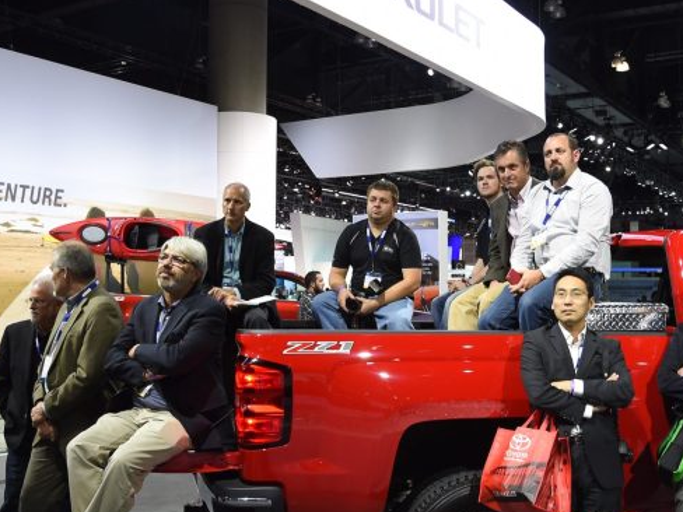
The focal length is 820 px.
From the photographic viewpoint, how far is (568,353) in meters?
3.11

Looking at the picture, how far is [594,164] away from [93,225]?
19.0 m

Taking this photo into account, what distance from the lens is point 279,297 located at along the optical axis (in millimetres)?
11177

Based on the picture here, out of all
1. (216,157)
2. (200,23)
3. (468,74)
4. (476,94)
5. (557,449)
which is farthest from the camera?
(200,23)

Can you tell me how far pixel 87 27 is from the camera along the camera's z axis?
13775 mm

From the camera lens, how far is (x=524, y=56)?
8449 mm

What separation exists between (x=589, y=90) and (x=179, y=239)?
13.3m

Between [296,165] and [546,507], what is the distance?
71.6 feet

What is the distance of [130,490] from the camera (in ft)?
11.5

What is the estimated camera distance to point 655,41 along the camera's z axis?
53.2 feet

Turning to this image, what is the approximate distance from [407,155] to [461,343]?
10547 millimetres

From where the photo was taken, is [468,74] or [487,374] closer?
[487,374]

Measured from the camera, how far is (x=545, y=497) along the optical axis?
2.88 m

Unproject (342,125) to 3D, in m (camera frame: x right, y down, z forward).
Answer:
(0.02, -2.26, 14.08)

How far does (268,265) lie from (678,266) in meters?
2.27

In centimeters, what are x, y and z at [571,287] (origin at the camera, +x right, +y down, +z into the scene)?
(91, 12, 318)

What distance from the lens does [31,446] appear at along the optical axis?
409 cm

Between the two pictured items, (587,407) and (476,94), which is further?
(476,94)

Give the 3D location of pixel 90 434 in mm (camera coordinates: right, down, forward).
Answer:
(-1104, 786, 3632)

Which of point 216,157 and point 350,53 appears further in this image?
point 350,53

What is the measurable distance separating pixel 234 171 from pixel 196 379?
274 inches

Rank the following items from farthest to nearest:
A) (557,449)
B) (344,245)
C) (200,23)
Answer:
(200,23) → (344,245) → (557,449)

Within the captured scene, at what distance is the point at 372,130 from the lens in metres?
13.8
